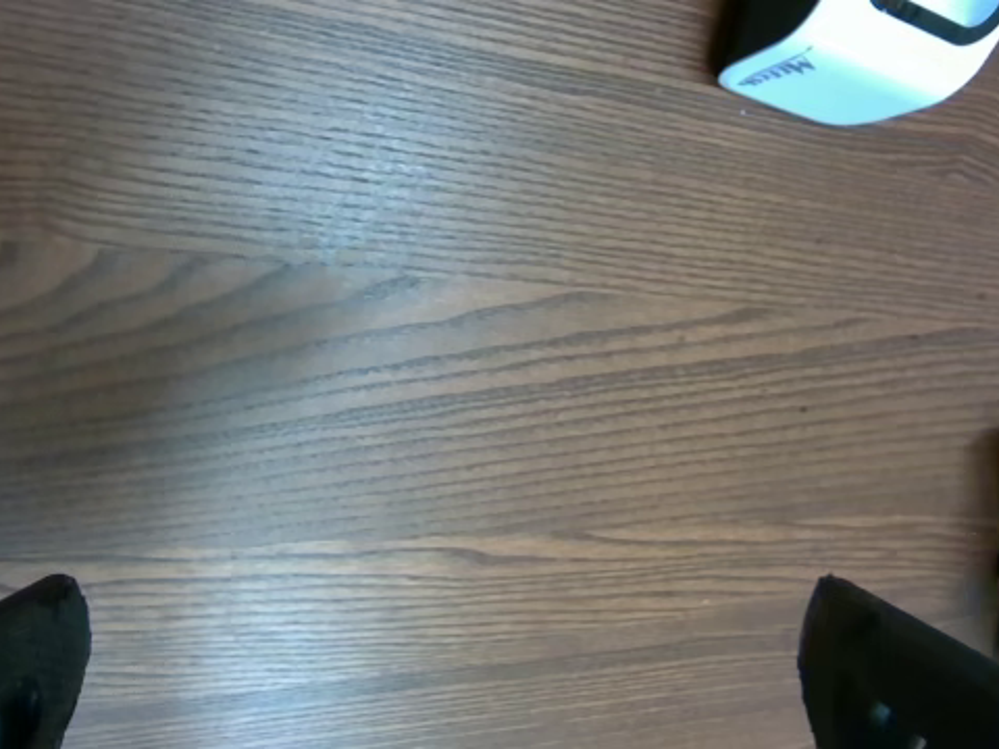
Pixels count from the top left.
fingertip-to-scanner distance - 0.28 meters
